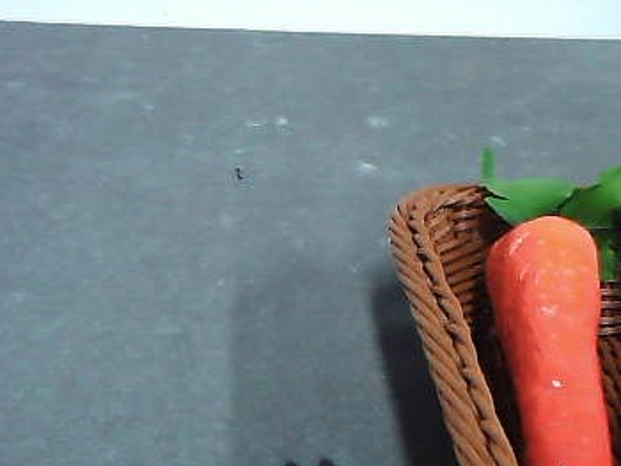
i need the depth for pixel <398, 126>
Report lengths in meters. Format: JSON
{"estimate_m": 0.553}
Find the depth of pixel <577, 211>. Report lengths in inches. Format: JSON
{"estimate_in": 12.5}
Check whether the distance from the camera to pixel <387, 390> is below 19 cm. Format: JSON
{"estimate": false}
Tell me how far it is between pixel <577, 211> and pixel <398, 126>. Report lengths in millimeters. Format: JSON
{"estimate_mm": 247}
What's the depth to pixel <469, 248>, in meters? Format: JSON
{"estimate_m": 0.325}
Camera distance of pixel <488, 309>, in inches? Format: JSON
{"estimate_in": 12.9}
